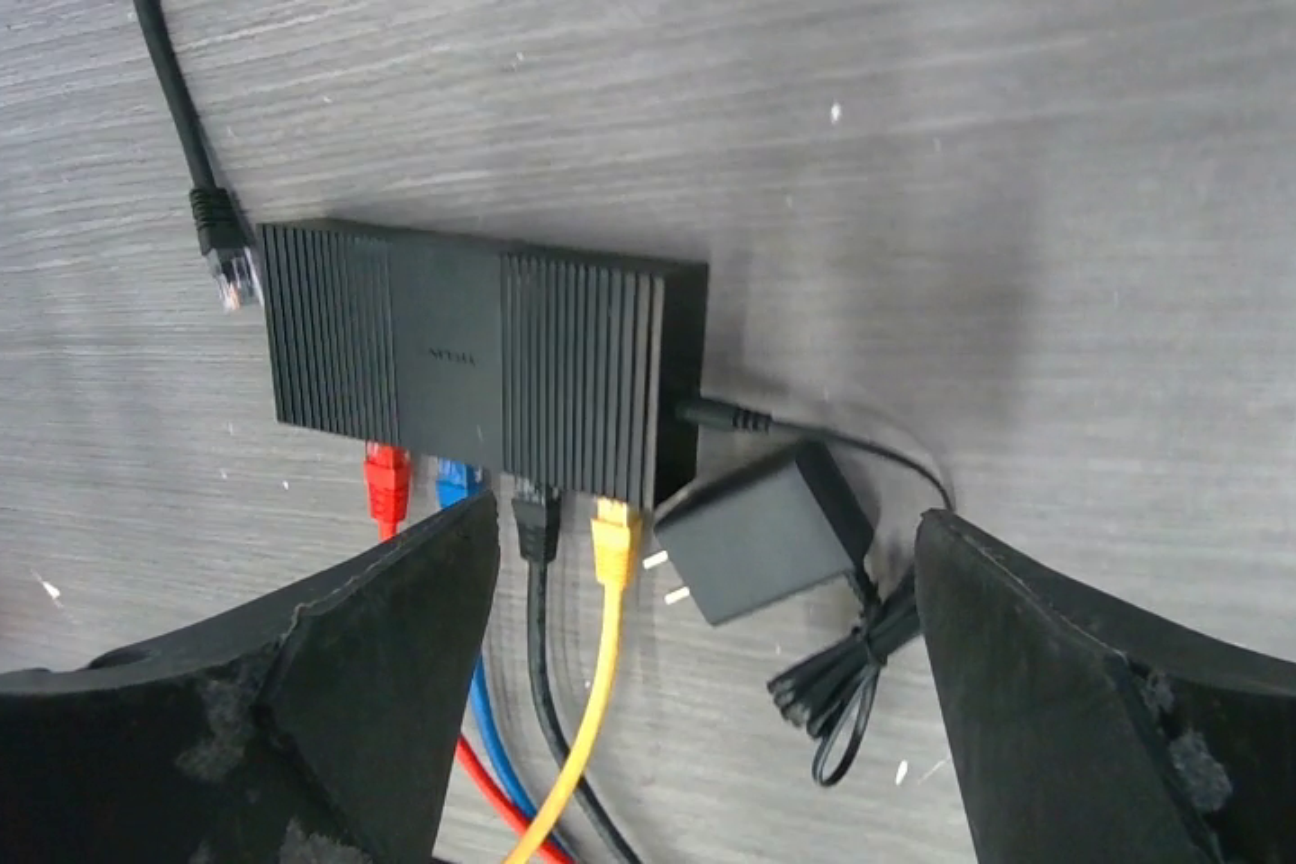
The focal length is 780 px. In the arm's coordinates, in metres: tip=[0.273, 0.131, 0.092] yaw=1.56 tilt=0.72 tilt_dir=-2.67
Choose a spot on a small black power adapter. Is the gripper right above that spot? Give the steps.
Small black power adapter: pixel (764, 531)
Spot straight below the gripper: (798, 436)
Gap right in the image ≈ -0.006 m
Gap up in the image ≈ -0.024 m
Image right, in the arm's axes = (cos(yaw), sin(yaw)) = (cos(1.56), sin(1.56)) = (0.011, 1.000)
Image up, in the arm's axes = (-sin(yaw), cos(yaw)) = (-1.000, 0.011)
Move = gap right × image right + gap up × image up = -0.006 × (0.011, 1.000) + (-0.024) × (-1.000, 0.011) = (0.024, -0.006) m
Target = tip + move = (0.273, 0.131) + (0.024, -0.006) = (0.297, 0.125) m
Length of the move = √(0.024² + (-0.006)²) = 0.025 m
Lined up (within 0.02 m)? 0.025 ≥ 0.02, so no
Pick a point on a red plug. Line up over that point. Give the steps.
Red plug: pixel (387, 463)
Spot straight below the gripper: (798, 436)
Gap right in the image ≈ -0.140 m
Gap up in the image ≈ -0.023 m
Image right, in the arm's axes = (cos(yaw), sin(yaw)) = (cos(1.56), sin(1.56)) = (0.011, 1.000)
Image up, in the arm's axes = (-sin(yaw), cos(yaw)) = (-1.000, 0.011)
Move = gap right × image right + gap up × image up = -0.140 × (0.011, 1.000) + (-0.023) × (-1.000, 0.011) = (0.021, -0.140) m
Target = tip + move = (0.273, 0.131) + (0.021, -0.140) = (0.294, -0.009) m
Length of the move = √(0.021² + (-0.140)²) = 0.142 m
Lined up before moving (within 0.02 m)? 0.142 ≥ 0.02, so no
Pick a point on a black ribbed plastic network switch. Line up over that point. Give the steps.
Black ribbed plastic network switch: pixel (499, 355)
Spot straight below the gripper: (798, 436)
Gap right in the image ≈ -0.083 m
Gap up in the image ≈ 0.019 m
Image right, in the arm's axes = (cos(yaw), sin(yaw)) = (cos(1.56), sin(1.56)) = (0.011, 1.000)
Image up, in the arm's axes = (-sin(yaw), cos(yaw)) = (-1.000, 0.011)
Move = gap right × image right + gap up × image up = -0.083 × (0.011, 1.000) + 0.019 × (-1.000, 0.011) = (-0.020, -0.083) m
Target = tip + move = (0.273, 0.131) + (-0.020, -0.083) = (0.253, 0.048) m
Length of the move = √((-0.020)² + (-0.083)²) = 0.085 m
Lined up before moving (within 0.02 m)? 0.085 ≥ 0.02, so no
